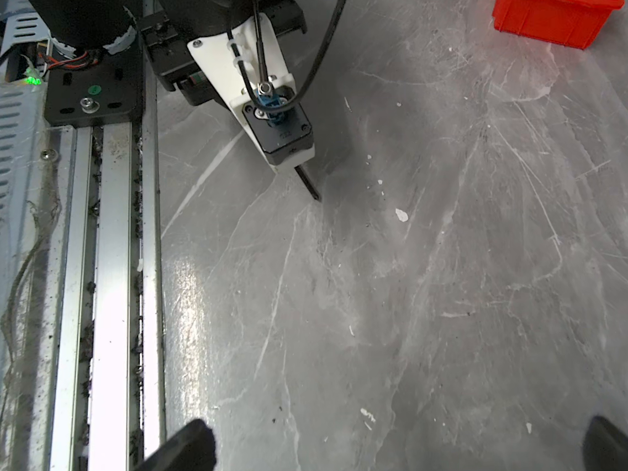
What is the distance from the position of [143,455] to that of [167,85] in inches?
8.52

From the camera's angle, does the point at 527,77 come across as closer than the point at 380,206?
No

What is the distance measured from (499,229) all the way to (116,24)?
1.258 feet

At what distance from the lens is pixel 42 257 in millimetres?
306

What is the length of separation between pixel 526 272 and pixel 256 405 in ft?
0.753

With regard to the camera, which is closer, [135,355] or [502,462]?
[502,462]

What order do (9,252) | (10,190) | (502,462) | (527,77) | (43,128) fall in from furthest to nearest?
(527,77), (43,128), (10,190), (9,252), (502,462)

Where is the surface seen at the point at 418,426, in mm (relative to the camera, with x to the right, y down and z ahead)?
(73, 121, 245)

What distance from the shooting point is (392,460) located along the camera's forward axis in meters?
0.237

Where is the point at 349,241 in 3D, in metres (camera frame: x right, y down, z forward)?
(0.033, 0.004, 0.304)

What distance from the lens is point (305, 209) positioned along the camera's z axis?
319 mm

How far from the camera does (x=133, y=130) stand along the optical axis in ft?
1.176

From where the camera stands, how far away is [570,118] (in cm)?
35.8

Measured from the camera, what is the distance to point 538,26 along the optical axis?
0.394 m

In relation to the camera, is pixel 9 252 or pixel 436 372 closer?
pixel 436 372

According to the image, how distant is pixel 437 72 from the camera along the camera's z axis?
0.388 meters

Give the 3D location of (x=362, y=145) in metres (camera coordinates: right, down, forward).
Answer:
(0.048, -0.079, 0.346)

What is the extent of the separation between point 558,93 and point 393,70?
0.189 meters

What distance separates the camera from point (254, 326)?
0.278 metres

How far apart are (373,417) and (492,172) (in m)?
0.230

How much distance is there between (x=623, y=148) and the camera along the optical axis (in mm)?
340

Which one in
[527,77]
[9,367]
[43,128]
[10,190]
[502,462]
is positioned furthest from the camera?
[527,77]

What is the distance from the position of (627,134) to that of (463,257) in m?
0.251
